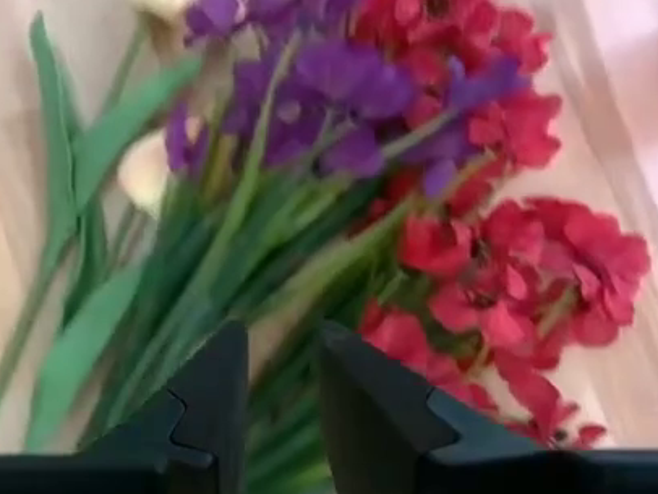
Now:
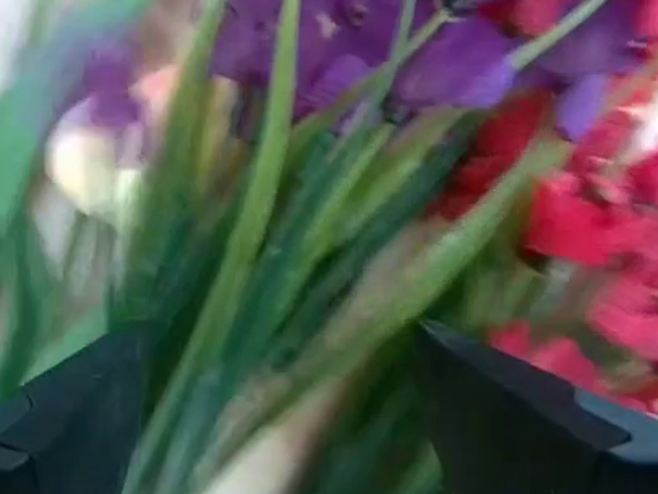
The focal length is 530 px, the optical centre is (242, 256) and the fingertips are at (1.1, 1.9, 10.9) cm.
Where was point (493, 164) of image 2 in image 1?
[385, 204]
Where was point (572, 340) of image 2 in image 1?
[418, 319]
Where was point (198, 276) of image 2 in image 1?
[198, 251]
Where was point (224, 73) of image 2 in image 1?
[229, 132]
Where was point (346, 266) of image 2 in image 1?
[290, 254]
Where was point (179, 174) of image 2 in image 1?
[194, 191]
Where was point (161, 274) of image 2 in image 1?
[176, 249]
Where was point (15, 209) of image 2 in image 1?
[90, 199]
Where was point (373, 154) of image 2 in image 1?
[306, 193]
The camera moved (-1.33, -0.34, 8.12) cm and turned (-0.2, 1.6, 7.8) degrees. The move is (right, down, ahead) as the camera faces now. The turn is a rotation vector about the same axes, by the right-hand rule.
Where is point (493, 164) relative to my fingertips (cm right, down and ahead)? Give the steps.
Match in image 1: (385, 204)
Lens distortion: small
Corrected for the turn = (385, 204) rotated by (0.2, -1.6, -7.8) degrees = (361, 185)
Parallax in x = 361 - 493 = -132 px
Pixels from centre = 361 - 242 = 119 px
Depth = (focal length * move right - pixels from centre * move ahead) / parallax = (530 * (-1.33) - 119 * 8.12) / (-132) = (-704.9 - 966.28) / (-132) = -1671.18 / (-132) = 12.7 cm
Right of the camera = (x - centre x) * depth / focal length = (493 - 242) * 12.7 / 530 = 6.0 cm
Down from the camera = (y - centre y) * depth / focal length = (164 - 256) * 12.7 / 530 = -2.2 cm
Offset = (right, down, depth) - fingertips = (6.0, -2.2, 12.7) - (1.1, 1.9, 10.9) = (4.9, -4.1, 1.8) cm
If I closed now, would that point be between the fingertips? no
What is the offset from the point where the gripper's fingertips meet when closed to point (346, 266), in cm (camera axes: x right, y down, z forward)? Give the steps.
Match in image 1: (290, 254)
Lens distortion: small
Corrected for the turn = (290, 254) rotated by (0.2, -1.6, -7.8) degrees = (274, 247)
Parallax in x = 274 - 346 = -72 px
Pixels from centre = 274 - 242 = 32 px
Depth = (focal length * move right - pixels from centre * move ahead) / parallax = (530 * (-1.33) - 32 * 8.12) / (-72) = (-704.9 - 259.84) / (-72) = -964.74 / (-72) = 13.4 cm
Right of the camera = (x - centre x) * depth / focal length = (346 - 242) * 13.4 / 530 = 2.6 cm
Down from the camera = (y - centre y) * depth / focal length = (266 - 256) * 13.4 / 530 = 0.3 cm
Offset = (right, down, depth) - fingertips = (2.6, 0.3, 13.4) - (1.1, 1.9, 10.9) = (1.5, -1.6, 2.5) cm
If I closed now, would that point be between the fingertips? no
